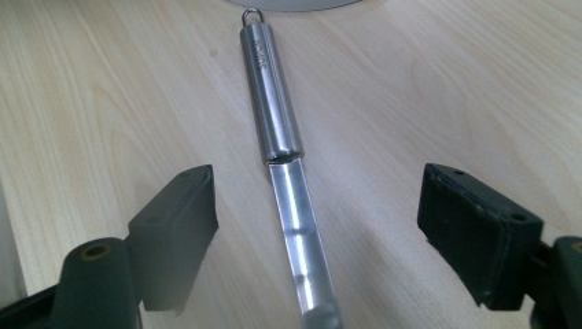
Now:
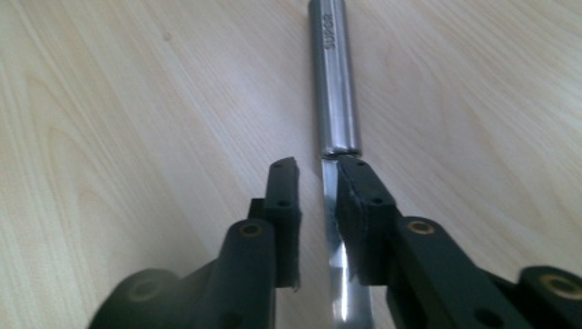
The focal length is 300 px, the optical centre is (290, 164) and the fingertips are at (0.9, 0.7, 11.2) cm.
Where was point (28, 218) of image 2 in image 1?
[92, 207]
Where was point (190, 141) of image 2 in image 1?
[233, 143]
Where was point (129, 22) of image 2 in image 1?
[180, 41]
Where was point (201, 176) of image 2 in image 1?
[243, 174]
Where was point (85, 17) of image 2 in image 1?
[143, 37]
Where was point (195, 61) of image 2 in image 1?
[238, 73]
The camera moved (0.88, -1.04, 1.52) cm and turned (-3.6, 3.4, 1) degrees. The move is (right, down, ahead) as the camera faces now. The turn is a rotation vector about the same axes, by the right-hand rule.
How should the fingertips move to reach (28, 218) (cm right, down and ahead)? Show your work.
Match in image 1: (92, 207)
Lens distortion: small
Corrected for the turn = (92, 207) rotated by (3.6, -3.4, -1) degrees = (68, 193)
Shift in x = 68 - 28 = 40 px
Pixels from centre = 68 - 290 = -222 px
Depth = (focal length * move right - pixels from centre * move ahead) / shift = (300 * 0.88 - (-222) * 1.52) / 40 = (264 - (-337.44)) / 40 = 601.44 / 40 = 15.0 cm
Right of the camera ~ -13.3 cm
Down from the camera ~ 2.8 cm
From the fingertips = (right, down, depth) - fingertips = (-13.3, 2.8, 15.0) - (0.9, 0.7, 11.2) = (-14.2, 2.1, 3.8) cm
Would closing now pinch that exact spot? no
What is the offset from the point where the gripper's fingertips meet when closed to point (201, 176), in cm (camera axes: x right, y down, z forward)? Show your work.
Match in image 1: (243, 174)
Lens distortion: small
Corrected for the turn = (243, 174) rotated by (3.6, -3.4, -1) degrees = (225, 156)
Shift in x = 225 - 201 = 24 px
Pixels from centre = 225 - 290 = -65 px
Depth = (focal length * move right - pixels from centre * move ahead) / shift = (300 * 0.88 - (-65) * 1.52) / 24 = (264 - (-98.8)) / 24 = 362.8 / 24 = 15.1 cm
Right of the camera = (x - centre x) * depth / focal length = (201 - 290) * 15.1 / 300 = -4.5 cm
Down from the camera = (y - centre y) * depth / focal length = (176 - 164) * 15.1 / 300 = 0.6 cm
From the fingertips = (right, down, depth) - fingertips = (-4.5, 0.6, 15.1) - (0.9, 0.7, 11.2) = (-5.4, -0.1, 3.9) cm
Would closing now pinch that exact spot? no
